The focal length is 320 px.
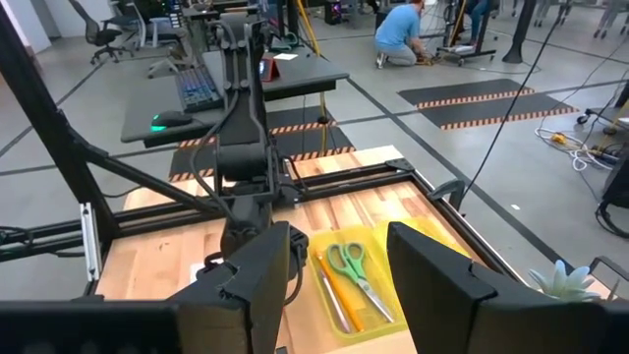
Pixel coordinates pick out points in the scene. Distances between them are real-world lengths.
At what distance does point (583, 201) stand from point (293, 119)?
7.455 ft

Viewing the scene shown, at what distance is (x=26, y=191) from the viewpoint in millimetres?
2340

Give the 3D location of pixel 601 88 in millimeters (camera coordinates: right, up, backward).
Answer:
(3274, 1025, -3565)

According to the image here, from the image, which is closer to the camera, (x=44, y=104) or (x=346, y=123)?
(x=44, y=104)

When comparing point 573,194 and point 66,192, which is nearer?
point 573,194

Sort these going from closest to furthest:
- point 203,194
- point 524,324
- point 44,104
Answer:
point 524,324 → point 44,104 → point 203,194

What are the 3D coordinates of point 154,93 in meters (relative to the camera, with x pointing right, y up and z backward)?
(-0.626, 0.339, -1.264)

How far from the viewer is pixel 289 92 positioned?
3.616 ft

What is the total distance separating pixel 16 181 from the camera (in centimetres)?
244.4

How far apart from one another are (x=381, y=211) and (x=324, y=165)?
236 mm

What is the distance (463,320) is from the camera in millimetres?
64

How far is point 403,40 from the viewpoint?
14.149 ft

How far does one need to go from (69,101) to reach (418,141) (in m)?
3.94

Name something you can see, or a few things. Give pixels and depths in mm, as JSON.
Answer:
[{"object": "orange pencil", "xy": [336, 289], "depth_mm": 569}]

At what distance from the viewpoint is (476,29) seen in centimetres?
452.2

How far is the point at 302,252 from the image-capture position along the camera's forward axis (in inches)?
20.68

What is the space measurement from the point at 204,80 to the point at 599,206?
2.44 m

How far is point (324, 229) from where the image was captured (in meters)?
0.70
